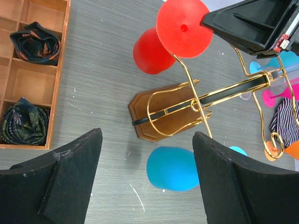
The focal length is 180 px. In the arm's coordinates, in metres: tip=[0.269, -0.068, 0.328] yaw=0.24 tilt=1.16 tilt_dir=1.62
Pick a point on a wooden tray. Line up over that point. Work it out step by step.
Wooden tray: pixel (58, 93)
Going straight down, the gripper lands at: (95, 147)
Gap right in the picture: about -0.092 m
Gap up in the picture: about 0.120 m
Picture right, in the arm's axes = (cos(yaw), sin(yaw)) = (cos(0.24), sin(0.24)) = (0.971, 0.238)
Picture up, in the arm's axes = (-sin(yaw), cos(yaw)) = (-0.238, 0.971)
Move = gap right * picture right + gap up * picture up = -0.092 * (0.971, 0.238) + 0.120 * (-0.238, 0.971) = (-0.118, 0.095) m
Target = tip + move = (0.269, -0.068) + (-0.118, 0.095) = (0.151, 0.027) m
Distance to move = sqrt((-0.118)^2 + 0.095^2) = 0.151 m
Lined up to begin with (within 0.02 m)? 0.151 >= 0.02, so no
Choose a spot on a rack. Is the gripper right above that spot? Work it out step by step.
Rack: pixel (163, 109)
Going straight down, the gripper lands at: (95, 147)
Gap right in the picture: about 0.163 m
Gap up in the picture: about 0.102 m
Picture right, in the arm's axes = (cos(yaw), sin(yaw)) = (cos(0.24), sin(0.24)) = (0.971, 0.238)
Picture up, in the arm's axes = (-sin(yaw), cos(yaw)) = (-0.238, 0.971)
Move = gap right * picture right + gap up * picture up = 0.163 * (0.971, 0.238) + 0.102 * (-0.238, 0.971) = (0.134, 0.138) m
Target = tip + move = (0.269, -0.068) + (0.134, 0.138) = (0.403, 0.070) m
Distance to move = sqrt(0.134^2 + 0.138^2) = 0.192 m
Lined up (within 0.02 m)? 0.192 >= 0.02, so no
